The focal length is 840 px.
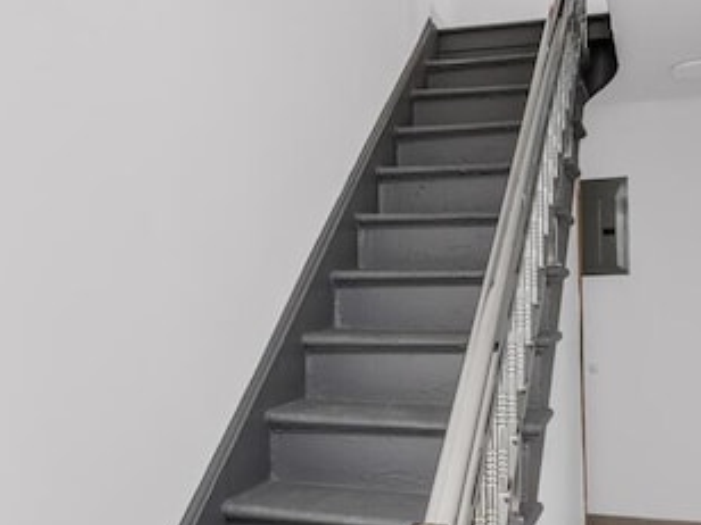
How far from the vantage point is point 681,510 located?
529 cm

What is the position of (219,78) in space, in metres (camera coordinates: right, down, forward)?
(-0.38, -0.54, 2.45)

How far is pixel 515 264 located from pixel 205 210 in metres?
0.96

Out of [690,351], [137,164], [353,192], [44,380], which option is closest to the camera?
[44,380]

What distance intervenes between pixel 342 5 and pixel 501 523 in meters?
2.24

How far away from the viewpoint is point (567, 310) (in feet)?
12.1

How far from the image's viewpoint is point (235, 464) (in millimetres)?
2430

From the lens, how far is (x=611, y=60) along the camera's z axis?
171 inches

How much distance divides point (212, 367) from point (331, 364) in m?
0.57

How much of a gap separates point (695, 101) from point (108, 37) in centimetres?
438

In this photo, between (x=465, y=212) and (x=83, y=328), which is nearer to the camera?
(x=83, y=328)

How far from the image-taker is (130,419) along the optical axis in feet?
6.62

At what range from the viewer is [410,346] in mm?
2733

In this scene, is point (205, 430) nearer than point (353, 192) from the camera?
Yes

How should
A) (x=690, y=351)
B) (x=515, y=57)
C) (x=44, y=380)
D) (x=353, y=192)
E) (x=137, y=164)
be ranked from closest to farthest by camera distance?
1. (x=44, y=380)
2. (x=137, y=164)
3. (x=353, y=192)
4. (x=515, y=57)
5. (x=690, y=351)

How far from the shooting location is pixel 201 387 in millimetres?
2339

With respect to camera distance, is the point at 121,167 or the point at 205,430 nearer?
the point at 121,167

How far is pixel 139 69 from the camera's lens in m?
2.06

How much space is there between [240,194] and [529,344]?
967 mm

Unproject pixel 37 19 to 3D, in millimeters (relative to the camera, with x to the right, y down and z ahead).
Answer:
(-637, -496, 1710)

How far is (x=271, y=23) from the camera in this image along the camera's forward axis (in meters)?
2.80

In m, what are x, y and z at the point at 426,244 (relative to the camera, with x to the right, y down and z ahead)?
(0.30, -0.07, 3.26)

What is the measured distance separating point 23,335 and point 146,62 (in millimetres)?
776
